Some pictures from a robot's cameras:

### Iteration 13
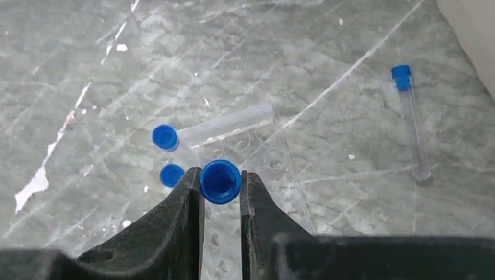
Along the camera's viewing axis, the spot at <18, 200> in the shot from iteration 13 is 0.318 metres out.

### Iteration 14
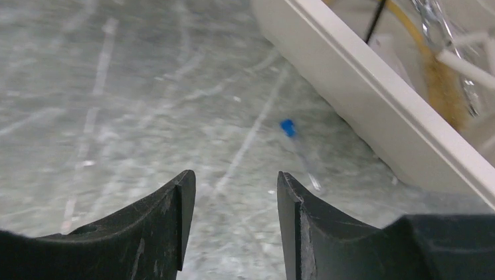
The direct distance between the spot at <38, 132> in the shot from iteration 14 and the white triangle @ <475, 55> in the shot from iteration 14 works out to 0.462 metres.
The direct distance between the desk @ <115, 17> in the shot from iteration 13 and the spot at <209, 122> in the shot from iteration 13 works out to 0.123 metres.
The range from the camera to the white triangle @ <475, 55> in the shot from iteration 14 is 0.272 metres.
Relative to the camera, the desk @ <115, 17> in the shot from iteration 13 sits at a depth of 0.345 metres.
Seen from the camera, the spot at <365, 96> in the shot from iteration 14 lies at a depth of 0.209 metres.
